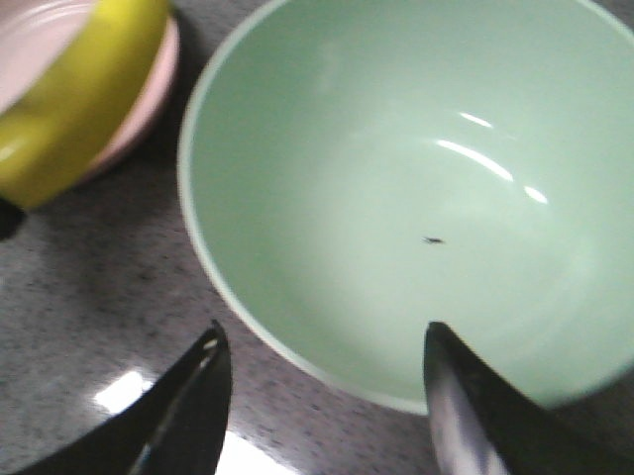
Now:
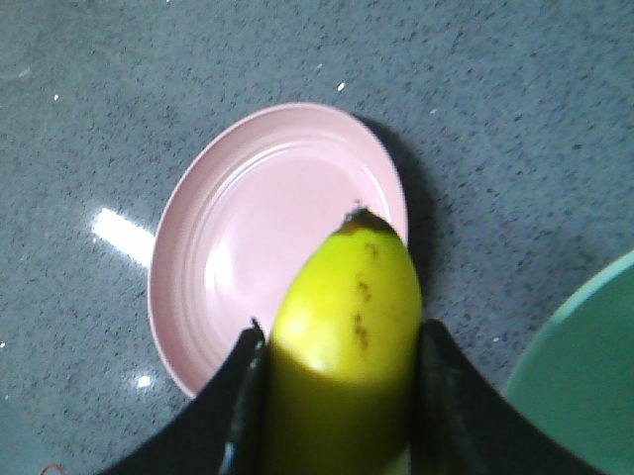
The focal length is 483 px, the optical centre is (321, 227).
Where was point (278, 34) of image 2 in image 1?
out of view
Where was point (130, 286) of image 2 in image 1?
out of view
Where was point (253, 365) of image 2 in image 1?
on the gripper
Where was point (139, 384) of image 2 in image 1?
out of view
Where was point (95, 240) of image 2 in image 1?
out of view
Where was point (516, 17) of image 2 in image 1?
out of view
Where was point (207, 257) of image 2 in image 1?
out of view
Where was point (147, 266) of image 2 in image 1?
out of view
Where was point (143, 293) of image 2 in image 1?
out of view
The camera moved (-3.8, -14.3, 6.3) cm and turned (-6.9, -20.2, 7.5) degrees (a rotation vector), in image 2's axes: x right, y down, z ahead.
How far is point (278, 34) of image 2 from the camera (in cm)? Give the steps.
Match in image 1: out of view, so can't triangulate
Depth ≈ 39.2 cm
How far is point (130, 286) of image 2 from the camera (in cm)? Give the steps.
Match in image 1: out of view, so can't triangulate
Depth ≈ 39.7 cm
